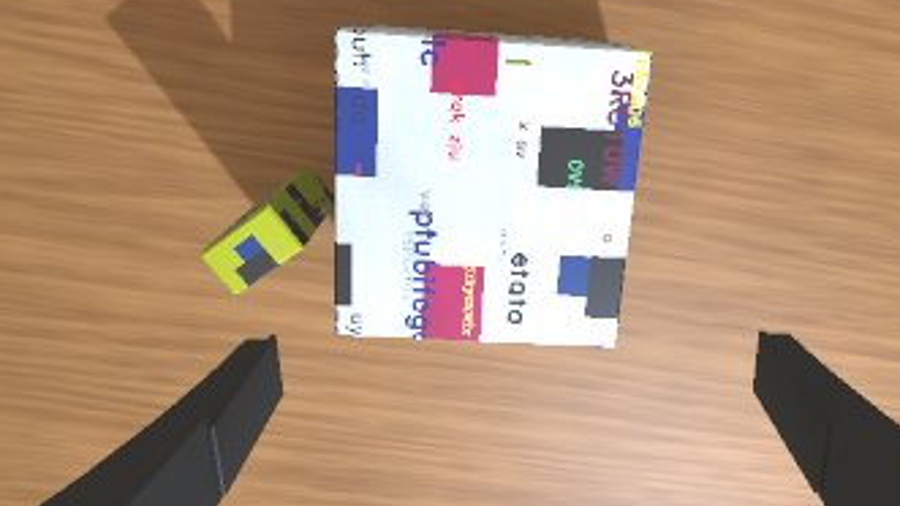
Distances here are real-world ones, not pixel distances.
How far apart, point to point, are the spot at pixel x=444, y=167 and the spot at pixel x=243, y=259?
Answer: 7 centimetres.
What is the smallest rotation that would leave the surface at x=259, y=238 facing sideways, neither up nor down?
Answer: 89°.
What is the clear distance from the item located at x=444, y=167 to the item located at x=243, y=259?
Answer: 1 centimetre.
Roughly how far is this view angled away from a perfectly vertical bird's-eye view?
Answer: 17°.
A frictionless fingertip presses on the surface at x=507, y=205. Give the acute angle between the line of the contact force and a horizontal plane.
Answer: 90°.
